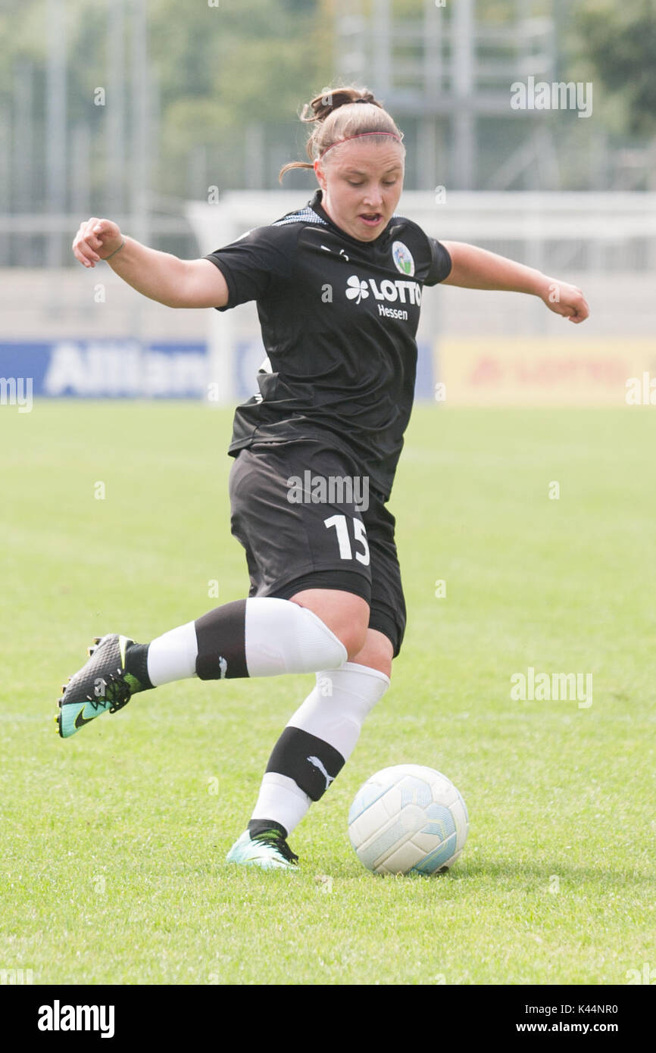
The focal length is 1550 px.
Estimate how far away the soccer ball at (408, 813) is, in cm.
413.3
